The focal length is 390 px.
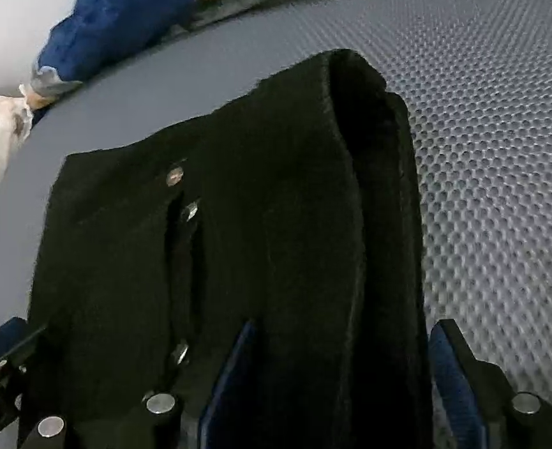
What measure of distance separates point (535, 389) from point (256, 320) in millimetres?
105

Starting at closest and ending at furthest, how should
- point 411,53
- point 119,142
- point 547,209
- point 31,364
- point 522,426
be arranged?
point 522,426 < point 547,209 < point 31,364 < point 411,53 < point 119,142

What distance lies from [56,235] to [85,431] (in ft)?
0.681

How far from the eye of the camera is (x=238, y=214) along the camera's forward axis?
0.155 meters

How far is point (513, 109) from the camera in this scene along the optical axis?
0.167 meters

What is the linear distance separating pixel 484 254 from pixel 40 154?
0.518m

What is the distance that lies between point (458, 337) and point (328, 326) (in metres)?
0.039

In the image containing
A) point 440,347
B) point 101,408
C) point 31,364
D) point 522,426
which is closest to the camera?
point 522,426

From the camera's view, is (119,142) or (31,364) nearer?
(31,364)

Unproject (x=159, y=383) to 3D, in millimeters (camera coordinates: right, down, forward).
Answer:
(-50, 65, 150)

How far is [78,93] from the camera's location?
18.92 inches

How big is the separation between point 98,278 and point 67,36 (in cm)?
37.4

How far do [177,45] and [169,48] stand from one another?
14mm

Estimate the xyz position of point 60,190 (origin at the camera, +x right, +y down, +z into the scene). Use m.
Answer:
(-0.165, -0.025, 0.266)

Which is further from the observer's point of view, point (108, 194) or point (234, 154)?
point (108, 194)

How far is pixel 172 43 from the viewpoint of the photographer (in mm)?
392

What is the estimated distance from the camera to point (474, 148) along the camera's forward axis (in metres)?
0.168

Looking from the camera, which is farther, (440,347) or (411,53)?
(411,53)

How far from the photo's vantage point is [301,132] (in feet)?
0.433

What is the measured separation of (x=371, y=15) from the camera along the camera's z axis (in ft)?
0.839

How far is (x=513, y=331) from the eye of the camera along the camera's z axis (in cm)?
12.5

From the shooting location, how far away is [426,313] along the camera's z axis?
0.145 m

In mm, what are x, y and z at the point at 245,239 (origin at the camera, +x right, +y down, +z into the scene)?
(-12, 6, 150)
